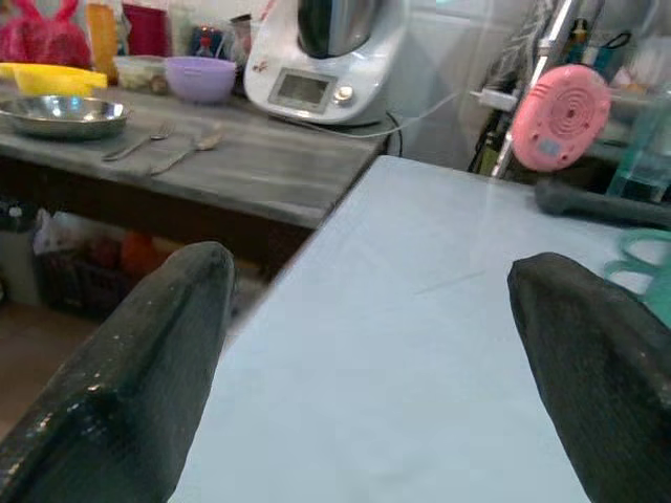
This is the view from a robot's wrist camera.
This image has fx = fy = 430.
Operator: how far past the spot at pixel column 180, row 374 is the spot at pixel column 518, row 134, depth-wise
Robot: 545 mm
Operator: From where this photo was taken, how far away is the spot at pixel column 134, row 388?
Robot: 57 mm
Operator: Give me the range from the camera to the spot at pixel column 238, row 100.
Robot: 962 mm
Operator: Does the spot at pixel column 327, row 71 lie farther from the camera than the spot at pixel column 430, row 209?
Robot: yep
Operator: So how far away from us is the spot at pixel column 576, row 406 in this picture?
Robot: 75 mm
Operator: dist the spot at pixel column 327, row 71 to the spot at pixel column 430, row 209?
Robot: 437 mm
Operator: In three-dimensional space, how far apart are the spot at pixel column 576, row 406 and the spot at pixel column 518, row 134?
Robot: 613 mm
